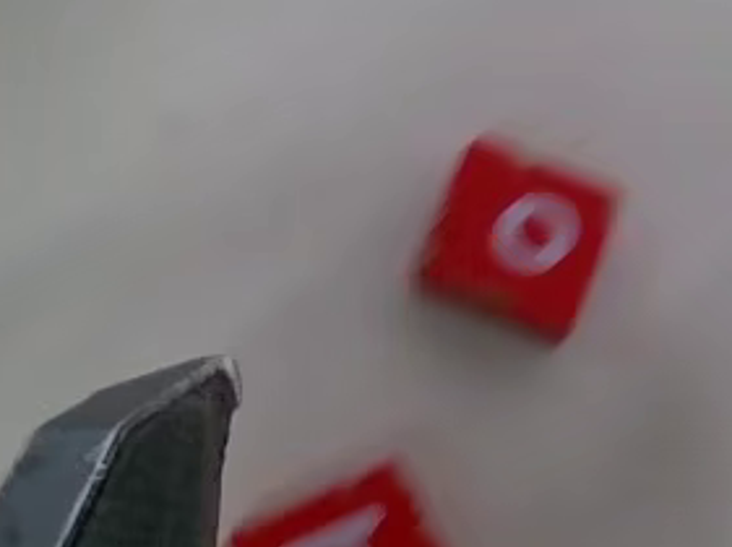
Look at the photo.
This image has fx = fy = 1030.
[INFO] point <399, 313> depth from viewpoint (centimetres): 18.2
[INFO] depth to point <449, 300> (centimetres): 18.1
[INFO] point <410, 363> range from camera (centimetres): 17.7
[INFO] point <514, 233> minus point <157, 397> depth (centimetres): 9.1
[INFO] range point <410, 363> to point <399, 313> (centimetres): 1.0
